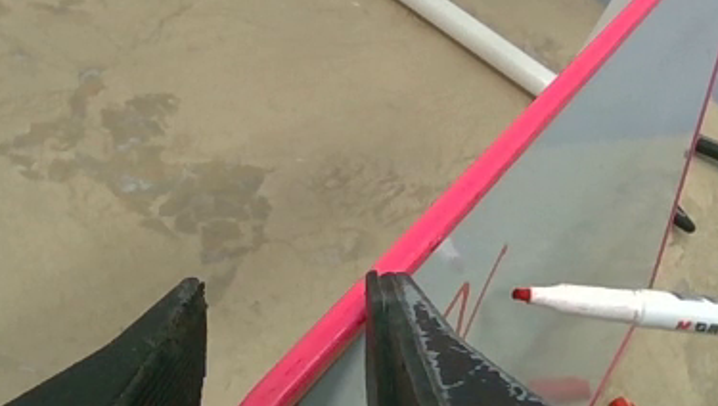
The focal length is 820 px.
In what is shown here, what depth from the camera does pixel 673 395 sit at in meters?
0.561

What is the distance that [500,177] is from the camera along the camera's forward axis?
0.198 m

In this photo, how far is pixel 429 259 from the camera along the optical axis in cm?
17.3

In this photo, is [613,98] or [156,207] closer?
[613,98]

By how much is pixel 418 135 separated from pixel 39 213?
28.8 centimetres

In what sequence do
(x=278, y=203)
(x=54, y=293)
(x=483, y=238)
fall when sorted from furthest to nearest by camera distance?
1. (x=278, y=203)
2. (x=54, y=293)
3. (x=483, y=238)

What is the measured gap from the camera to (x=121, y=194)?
1.677 feet

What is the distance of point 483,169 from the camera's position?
0.189m

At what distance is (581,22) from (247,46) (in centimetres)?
37.3

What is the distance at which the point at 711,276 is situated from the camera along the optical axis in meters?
0.650

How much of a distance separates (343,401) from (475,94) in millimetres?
558

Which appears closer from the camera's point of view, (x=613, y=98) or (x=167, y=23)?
(x=613, y=98)

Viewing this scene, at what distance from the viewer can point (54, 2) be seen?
59.8cm

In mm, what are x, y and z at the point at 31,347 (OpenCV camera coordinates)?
(-172, 75, 431)

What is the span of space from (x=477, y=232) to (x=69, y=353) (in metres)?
0.310

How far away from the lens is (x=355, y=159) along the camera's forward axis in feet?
1.964

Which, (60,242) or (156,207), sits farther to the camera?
(156,207)

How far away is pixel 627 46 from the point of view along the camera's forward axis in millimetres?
257

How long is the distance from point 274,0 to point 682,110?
41.5 centimetres

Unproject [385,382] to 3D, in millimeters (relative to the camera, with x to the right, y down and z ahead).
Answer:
(4, 26, 121)

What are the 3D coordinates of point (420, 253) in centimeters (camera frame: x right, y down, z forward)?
(1.2, 1.0, 16.6)

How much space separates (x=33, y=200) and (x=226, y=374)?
0.157 meters

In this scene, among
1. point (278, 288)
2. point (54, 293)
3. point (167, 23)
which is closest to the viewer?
point (54, 293)
